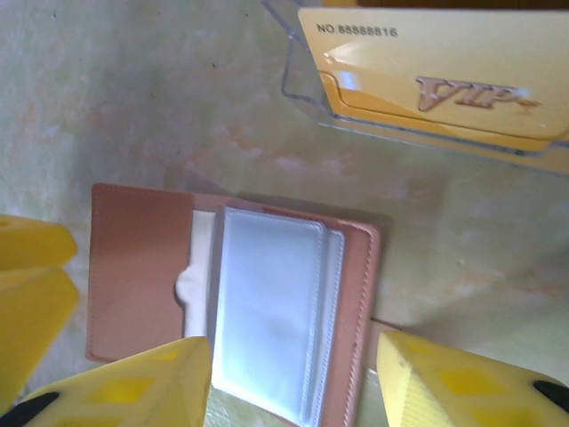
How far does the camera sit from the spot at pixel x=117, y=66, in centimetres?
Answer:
Roughly 23.1 centimetres from the viewpoint.
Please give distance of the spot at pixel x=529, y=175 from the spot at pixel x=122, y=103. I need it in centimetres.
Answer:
I'd say 23.3 centimetres.
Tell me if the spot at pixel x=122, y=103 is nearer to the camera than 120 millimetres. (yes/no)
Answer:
no
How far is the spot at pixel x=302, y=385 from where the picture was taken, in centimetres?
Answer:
Approximately 16.8 centimetres.
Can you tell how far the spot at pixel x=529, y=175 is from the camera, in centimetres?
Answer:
11.6 centimetres from the camera.
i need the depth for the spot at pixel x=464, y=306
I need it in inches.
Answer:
I'd estimate 5.1 inches.
